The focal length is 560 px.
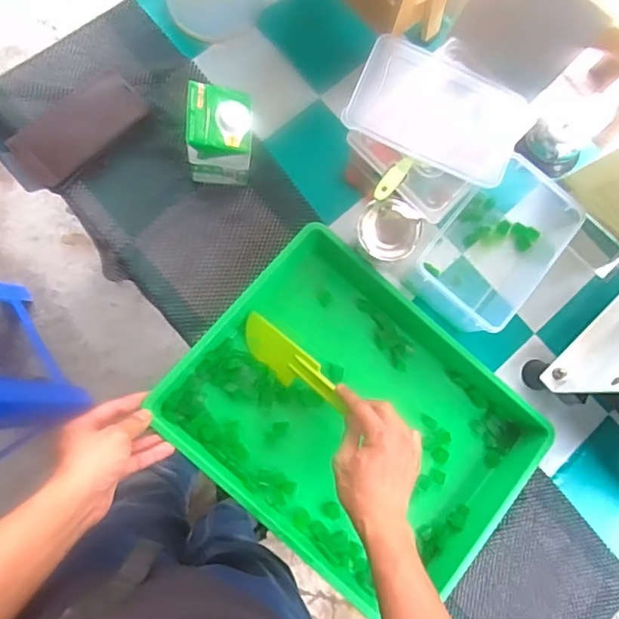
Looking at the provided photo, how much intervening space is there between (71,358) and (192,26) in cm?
85.3

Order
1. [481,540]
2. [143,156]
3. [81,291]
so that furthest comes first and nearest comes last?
1. [81,291]
2. [143,156]
3. [481,540]

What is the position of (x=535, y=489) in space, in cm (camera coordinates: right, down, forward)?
(28.2, 22.4, 69.4)

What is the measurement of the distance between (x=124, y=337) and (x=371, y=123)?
0.880 metres

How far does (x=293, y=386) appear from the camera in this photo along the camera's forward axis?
26.24 inches

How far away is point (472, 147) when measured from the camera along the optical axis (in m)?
0.641

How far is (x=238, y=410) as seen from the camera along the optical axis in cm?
65.4

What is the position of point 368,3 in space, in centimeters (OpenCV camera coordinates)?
(7.0, -36.4, 66.2)

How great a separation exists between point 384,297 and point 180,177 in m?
0.296

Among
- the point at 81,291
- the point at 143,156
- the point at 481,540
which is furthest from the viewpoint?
the point at 81,291

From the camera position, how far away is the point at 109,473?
496mm

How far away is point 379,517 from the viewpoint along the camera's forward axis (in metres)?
0.516

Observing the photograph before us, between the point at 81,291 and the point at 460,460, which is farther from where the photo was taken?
the point at 81,291

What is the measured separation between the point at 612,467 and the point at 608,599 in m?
0.159

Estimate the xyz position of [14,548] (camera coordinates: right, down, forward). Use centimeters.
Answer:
(-22.5, 18.2, 42.4)

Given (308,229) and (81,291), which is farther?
(81,291)

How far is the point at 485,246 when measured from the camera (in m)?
0.752

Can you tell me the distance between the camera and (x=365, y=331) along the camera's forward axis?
0.698 meters

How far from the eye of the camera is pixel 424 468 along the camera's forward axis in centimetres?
67.9

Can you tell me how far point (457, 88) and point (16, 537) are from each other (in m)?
0.627

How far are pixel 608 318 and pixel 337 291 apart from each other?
342mm

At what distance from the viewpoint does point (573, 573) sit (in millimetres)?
691
